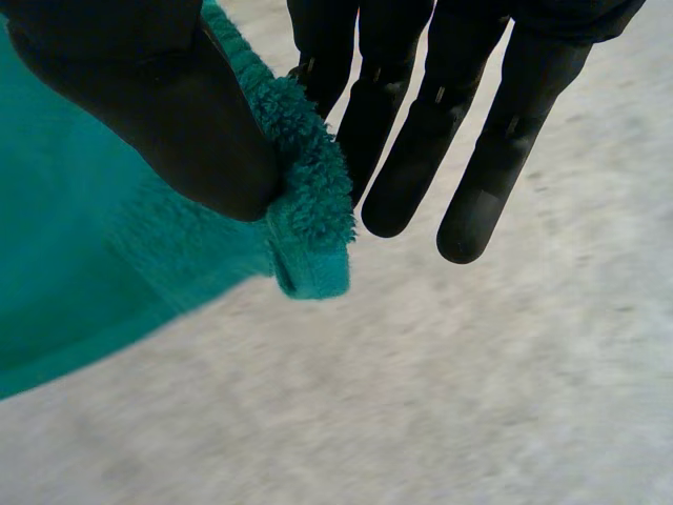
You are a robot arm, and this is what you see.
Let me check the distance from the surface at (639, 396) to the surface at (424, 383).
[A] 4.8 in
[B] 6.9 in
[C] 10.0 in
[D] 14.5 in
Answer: [D]
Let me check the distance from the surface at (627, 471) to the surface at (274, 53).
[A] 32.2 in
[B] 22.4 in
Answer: [A]
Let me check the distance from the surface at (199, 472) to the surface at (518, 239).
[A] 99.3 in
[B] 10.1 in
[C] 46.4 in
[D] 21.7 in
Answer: [D]
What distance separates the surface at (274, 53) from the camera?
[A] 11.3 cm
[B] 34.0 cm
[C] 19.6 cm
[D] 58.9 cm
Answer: [D]
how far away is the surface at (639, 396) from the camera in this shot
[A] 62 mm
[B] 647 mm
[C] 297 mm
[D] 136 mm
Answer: [B]
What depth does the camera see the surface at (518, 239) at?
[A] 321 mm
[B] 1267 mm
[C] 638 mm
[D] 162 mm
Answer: [C]
